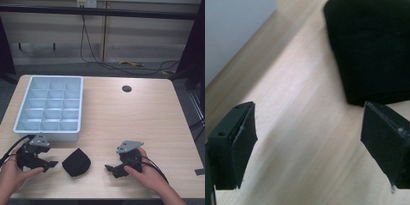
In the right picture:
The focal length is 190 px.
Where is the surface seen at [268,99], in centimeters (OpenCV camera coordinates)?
(-3.0, -0.2, 14.1)

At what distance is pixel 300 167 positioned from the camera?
0.127m

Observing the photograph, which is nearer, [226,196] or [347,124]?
[226,196]

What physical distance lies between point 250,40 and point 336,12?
0.245 ft

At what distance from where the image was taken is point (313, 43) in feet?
0.533

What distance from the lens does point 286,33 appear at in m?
0.163

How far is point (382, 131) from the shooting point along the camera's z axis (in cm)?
8.4

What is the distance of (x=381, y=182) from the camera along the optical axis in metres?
0.131

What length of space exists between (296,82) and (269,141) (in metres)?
0.051

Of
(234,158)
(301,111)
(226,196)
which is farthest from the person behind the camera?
(301,111)

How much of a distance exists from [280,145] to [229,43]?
0.085 meters

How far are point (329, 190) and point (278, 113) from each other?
63mm

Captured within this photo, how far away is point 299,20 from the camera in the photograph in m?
0.170

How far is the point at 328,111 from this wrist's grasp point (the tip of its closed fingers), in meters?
0.034

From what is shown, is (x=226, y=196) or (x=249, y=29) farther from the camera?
(x=249, y=29)

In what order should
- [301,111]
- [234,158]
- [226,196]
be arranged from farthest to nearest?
1. [301,111]
2. [226,196]
3. [234,158]

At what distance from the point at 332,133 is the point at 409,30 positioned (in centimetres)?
8.9

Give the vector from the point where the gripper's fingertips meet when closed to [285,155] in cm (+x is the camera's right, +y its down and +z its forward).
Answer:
(-1.6, 3.1, 1.6)

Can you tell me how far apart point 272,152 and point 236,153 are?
0.200 ft

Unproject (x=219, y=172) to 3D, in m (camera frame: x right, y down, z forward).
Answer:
(-0.033, 0.026, 0.066)

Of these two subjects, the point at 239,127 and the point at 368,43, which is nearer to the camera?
the point at 239,127

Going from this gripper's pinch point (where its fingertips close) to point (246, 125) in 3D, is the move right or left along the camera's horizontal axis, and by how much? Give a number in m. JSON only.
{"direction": "left", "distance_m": 0.028}

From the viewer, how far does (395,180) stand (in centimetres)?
7.5

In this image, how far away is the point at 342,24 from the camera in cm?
14.2

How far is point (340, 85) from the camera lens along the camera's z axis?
0.498 ft

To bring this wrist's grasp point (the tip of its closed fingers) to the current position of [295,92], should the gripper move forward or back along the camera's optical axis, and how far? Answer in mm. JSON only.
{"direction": "forward", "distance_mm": 33}

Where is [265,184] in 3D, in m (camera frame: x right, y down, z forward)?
(-0.028, 0.055, 0.121)
